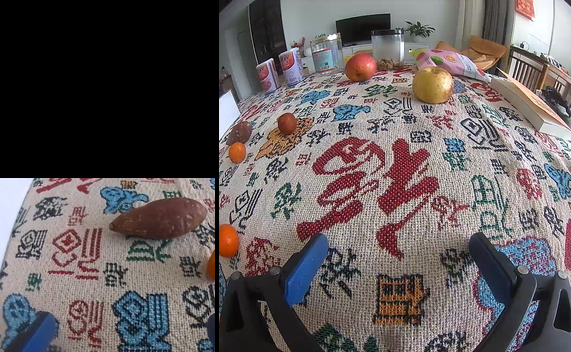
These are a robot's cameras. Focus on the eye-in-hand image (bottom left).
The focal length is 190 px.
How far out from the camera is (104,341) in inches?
5.26

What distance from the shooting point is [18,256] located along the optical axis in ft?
0.616

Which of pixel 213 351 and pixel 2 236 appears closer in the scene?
pixel 213 351

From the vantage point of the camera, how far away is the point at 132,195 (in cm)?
22.3

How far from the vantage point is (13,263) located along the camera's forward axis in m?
0.183

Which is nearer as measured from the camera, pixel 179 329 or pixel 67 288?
pixel 179 329

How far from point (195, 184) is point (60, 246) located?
8.06 inches

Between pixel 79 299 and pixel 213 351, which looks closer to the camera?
pixel 213 351

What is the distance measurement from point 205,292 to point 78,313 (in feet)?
0.357

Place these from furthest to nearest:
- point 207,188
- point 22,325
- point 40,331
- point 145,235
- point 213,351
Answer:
point 207,188 > point 145,235 > point 22,325 > point 213,351 > point 40,331

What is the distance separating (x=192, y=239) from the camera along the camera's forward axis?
6.91 inches

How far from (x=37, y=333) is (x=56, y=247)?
0.368ft

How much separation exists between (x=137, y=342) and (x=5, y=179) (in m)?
0.227

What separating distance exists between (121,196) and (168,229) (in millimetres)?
93

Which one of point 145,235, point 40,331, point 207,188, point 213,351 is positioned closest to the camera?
point 40,331

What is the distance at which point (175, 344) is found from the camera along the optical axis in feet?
0.410

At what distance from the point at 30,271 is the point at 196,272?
159mm

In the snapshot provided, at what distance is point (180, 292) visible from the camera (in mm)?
147

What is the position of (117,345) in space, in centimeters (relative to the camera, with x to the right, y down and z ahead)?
(0.6, 6.1, 13.0)

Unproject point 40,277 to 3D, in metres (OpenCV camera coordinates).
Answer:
(-0.064, 0.012, 0.170)

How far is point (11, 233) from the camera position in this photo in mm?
209

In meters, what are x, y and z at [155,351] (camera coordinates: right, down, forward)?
(0.034, 0.065, 0.125)

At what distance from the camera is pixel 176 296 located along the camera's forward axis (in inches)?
5.74
